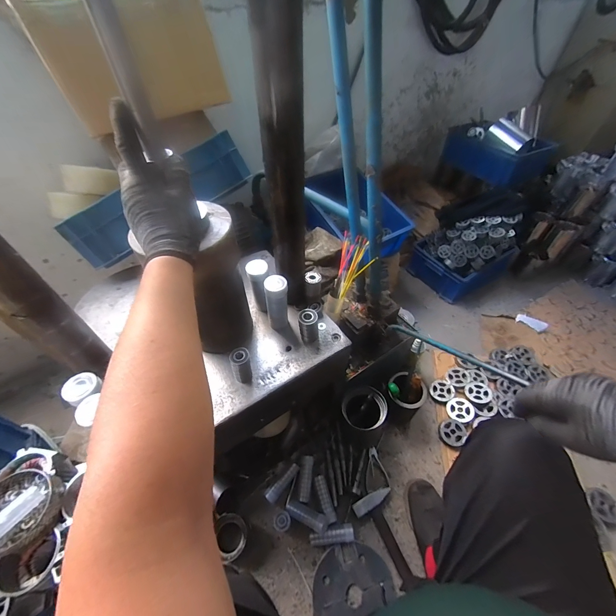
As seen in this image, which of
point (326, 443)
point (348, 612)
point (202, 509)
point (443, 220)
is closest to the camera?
point (202, 509)

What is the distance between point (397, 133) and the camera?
4.536ft

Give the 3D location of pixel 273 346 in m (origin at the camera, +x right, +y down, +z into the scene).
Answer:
(-0.088, 0.099, 0.728)

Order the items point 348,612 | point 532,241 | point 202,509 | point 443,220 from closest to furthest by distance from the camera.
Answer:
point 202,509 → point 348,612 → point 443,220 → point 532,241

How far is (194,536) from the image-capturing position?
0.183 m

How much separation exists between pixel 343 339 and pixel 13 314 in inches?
20.03

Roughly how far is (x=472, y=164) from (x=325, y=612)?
1.815 m

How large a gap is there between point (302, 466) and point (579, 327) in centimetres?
126.5

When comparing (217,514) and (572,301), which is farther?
(572,301)

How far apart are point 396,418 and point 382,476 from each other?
18.3cm

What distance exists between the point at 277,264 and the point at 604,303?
1526 millimetres

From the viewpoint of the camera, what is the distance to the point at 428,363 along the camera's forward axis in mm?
1055

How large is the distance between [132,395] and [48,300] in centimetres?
28.3

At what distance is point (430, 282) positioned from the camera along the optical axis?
132.2 centimetres

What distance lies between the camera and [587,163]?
1.314 meters

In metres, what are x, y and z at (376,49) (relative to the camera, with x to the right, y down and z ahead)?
(0.099, -0.373, 0.411)

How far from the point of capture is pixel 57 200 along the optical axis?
0.671 m

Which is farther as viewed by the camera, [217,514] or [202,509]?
[217,514]

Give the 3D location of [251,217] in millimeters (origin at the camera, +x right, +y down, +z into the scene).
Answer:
(-187, -302, 944)

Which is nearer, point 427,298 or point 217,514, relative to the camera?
point 217,514

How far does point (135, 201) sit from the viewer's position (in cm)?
32.4

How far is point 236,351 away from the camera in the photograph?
0.506 m

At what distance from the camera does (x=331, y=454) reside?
2.790ft
